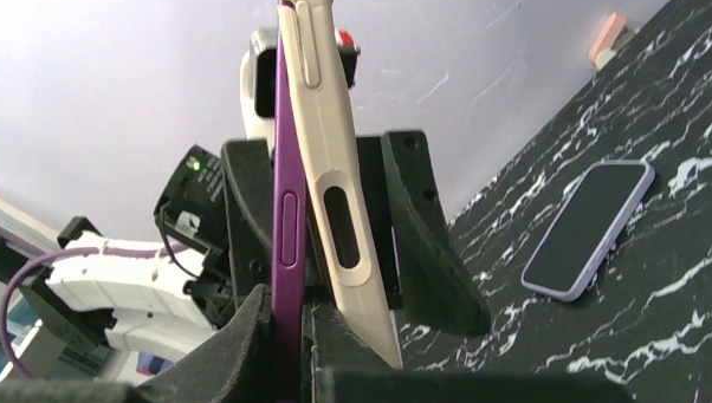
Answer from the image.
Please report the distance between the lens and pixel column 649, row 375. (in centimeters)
37.6 cm
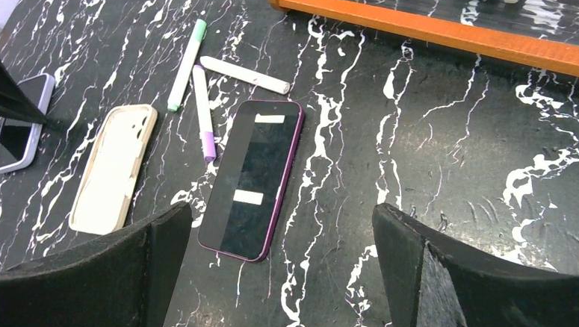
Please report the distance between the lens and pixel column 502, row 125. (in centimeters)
23.4 cm
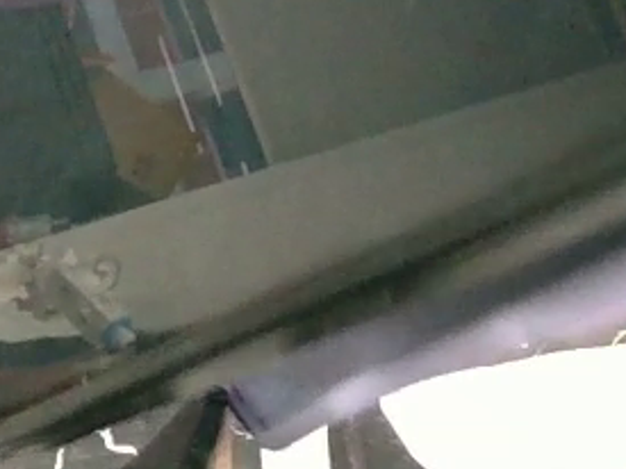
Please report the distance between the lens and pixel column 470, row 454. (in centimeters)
34.1 cm
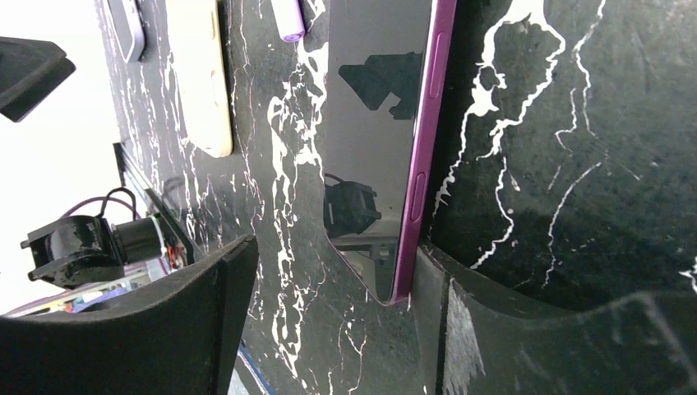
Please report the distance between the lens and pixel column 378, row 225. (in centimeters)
14.0 cm
